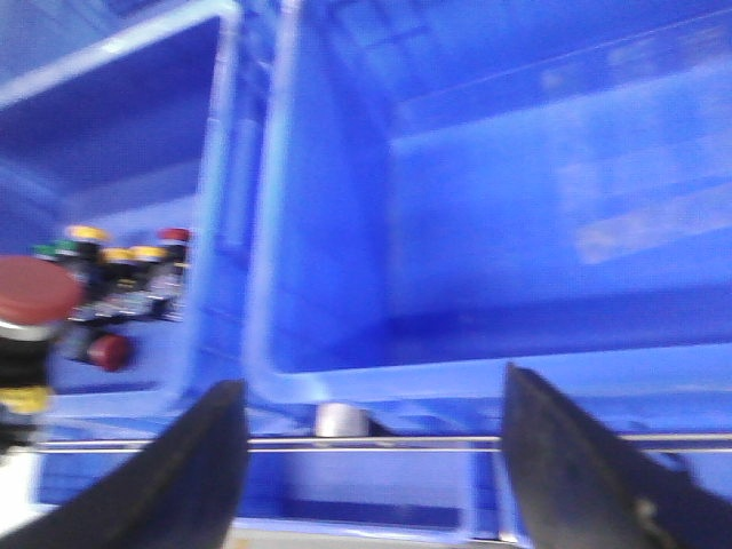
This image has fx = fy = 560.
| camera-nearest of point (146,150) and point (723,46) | point (723,46) |
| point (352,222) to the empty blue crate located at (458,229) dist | 10 cm |
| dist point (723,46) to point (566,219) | 17 cm |
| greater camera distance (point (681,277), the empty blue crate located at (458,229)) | the empty blue crate located at (458,229) |
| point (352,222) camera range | 43 cm |
